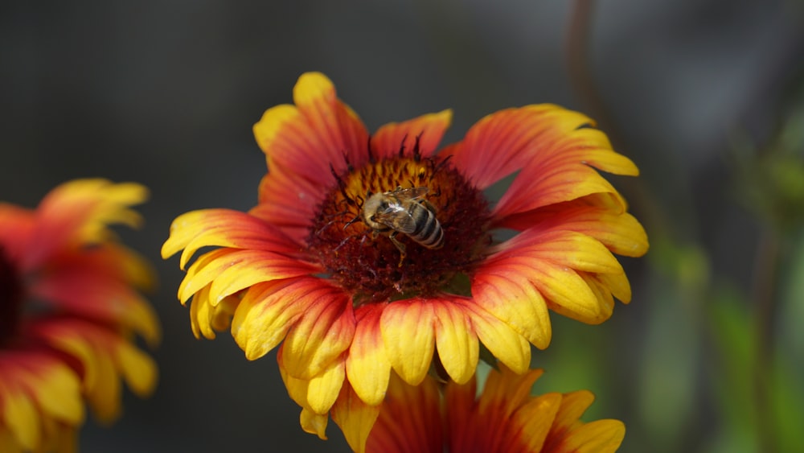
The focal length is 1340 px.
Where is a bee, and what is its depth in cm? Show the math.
Pixel: (404, 217)
Endpoints: (365, 201), (443, 234)
Span in the image = √((443 - 365)² + (234 - 201)²) = 85 px
Real span ≈ 1.2 cm
Distance = focal length × real span / span in the image = 1340 × 1.2 / 85 = 18.9 cm
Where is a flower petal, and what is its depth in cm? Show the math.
Pixel: (531, 142)
Endpoints: (442, 152), (606, 139)
Span in the image = √((606 - 442)² + (152 - 139)²) = 165 px
Real span ≈ 2.5 cm
Distance = focal length × real span / span in the image = 1340 × 2.5 / 165 = 20.3 cm
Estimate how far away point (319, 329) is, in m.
0.173
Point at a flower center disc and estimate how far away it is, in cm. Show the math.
Pixel: (376, 245)
Endpoints: (310, 246), (487, 212)
Span in the image = √((487 - 310)² + (246 - 212)²) = 180 px
Real span ≈ 2.6 cm
Distance = focal length × real span / span in the image = 1340 × 2.6 / 180 = 19.4 cm
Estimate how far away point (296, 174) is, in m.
0.207
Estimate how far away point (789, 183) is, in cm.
23.0
